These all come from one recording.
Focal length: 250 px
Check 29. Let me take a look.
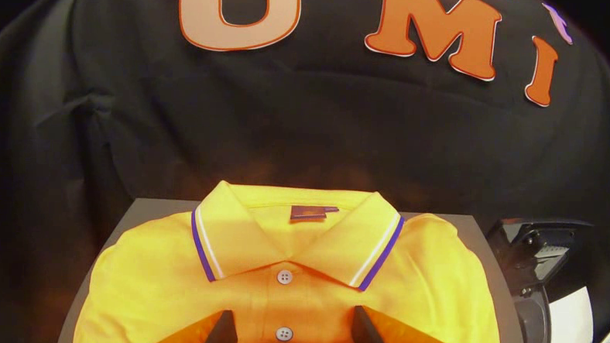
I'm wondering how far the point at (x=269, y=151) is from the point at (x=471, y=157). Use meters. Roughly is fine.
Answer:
0.64 m.
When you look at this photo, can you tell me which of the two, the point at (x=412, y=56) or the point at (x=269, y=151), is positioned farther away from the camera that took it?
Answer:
The point at (x=269, y=151).
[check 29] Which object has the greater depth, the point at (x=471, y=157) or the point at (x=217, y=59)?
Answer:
The point at (x=471, y=157).
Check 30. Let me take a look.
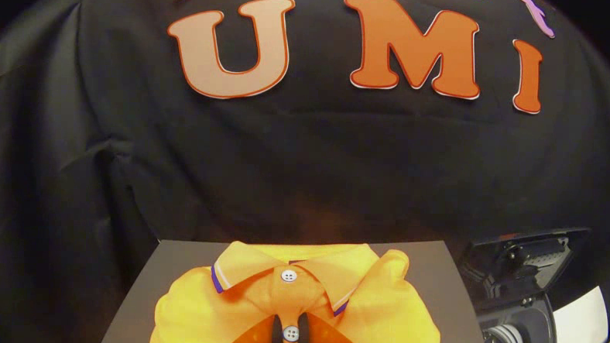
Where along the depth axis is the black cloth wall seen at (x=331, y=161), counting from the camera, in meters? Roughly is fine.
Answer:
0.69 m.
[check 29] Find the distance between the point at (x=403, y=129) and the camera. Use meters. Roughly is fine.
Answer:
0.64 m.
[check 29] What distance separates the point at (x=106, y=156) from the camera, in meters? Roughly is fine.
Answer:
0.58 m.
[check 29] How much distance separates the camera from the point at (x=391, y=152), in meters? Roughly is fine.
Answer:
0.68 m.
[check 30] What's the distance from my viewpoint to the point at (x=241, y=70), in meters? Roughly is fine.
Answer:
0.57 m.
